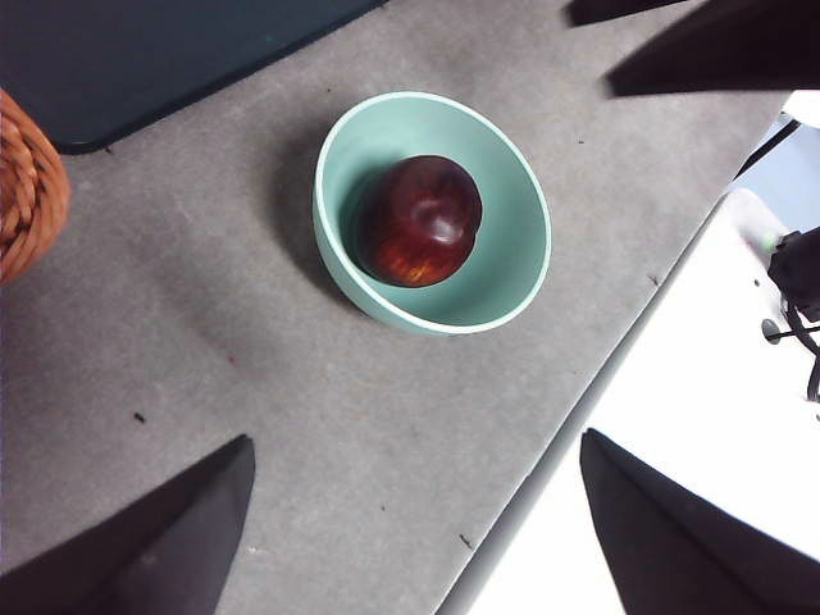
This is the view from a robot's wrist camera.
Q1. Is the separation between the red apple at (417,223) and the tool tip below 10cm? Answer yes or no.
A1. no

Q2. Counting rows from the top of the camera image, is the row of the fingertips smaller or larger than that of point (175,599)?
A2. smaller

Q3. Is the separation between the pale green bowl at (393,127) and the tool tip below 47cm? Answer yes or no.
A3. yes

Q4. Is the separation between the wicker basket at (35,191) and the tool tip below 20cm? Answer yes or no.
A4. yes

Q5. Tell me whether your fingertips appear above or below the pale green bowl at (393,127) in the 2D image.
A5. below

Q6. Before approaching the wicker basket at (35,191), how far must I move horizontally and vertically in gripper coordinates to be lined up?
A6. left 12.6cm, up 4.0cm

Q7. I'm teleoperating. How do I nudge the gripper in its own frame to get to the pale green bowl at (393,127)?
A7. left 1.4cm, up 5.3cm, forward 20.5cm

